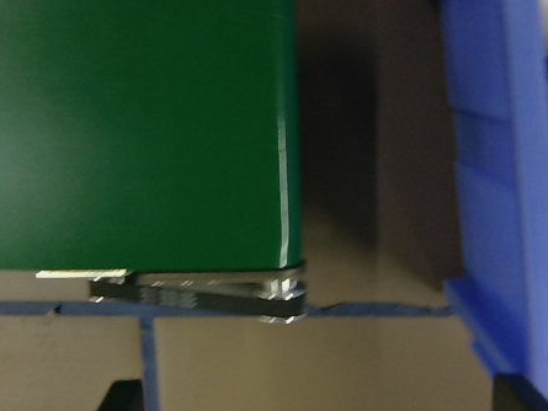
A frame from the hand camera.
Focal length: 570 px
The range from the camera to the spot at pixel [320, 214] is 35.1 cm.
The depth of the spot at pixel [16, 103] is 27.3 cm.
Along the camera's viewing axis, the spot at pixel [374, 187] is 34.6 cm out.
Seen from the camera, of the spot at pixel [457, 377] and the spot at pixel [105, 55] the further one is the spot at pixel [457, 377].
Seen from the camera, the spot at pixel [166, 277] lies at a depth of 28.8 cm.
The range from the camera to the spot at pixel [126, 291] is 30.0 cm.
